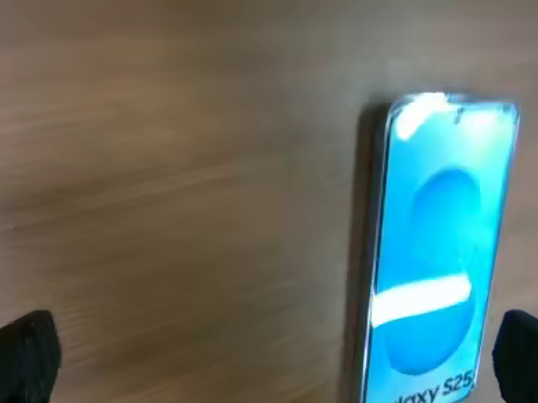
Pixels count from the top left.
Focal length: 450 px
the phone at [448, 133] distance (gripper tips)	0.114 m
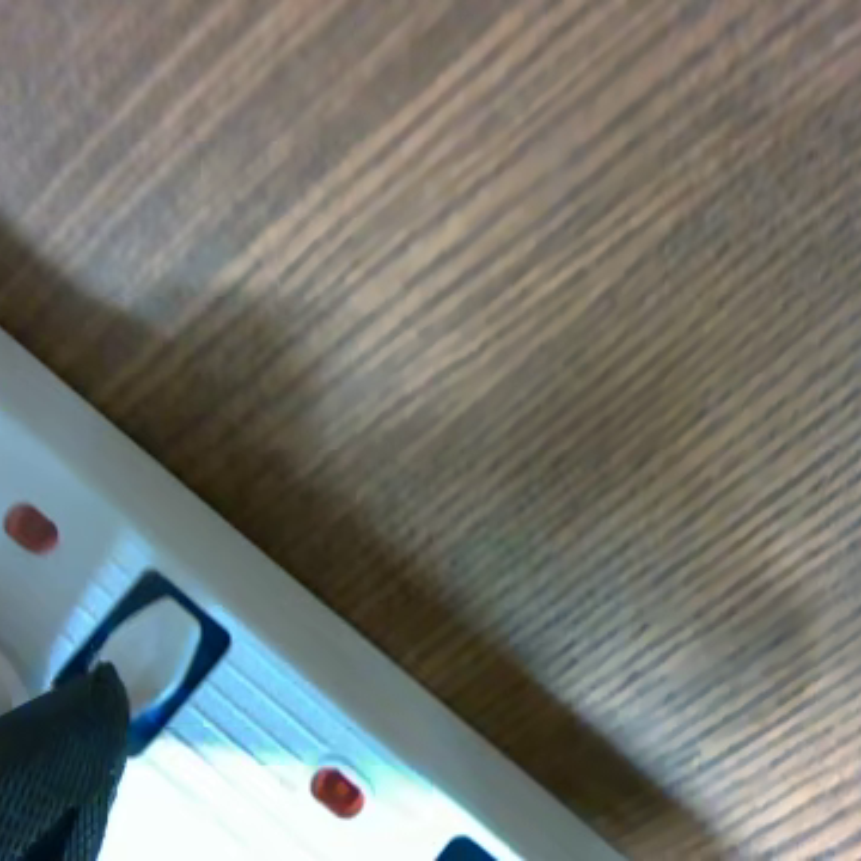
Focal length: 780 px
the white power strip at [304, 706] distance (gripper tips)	0.026 m
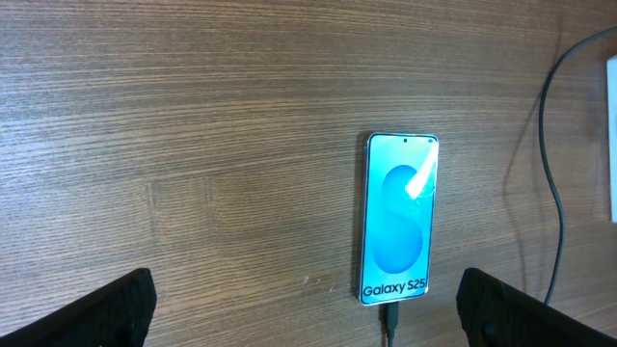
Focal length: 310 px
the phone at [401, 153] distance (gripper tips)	0.188 m
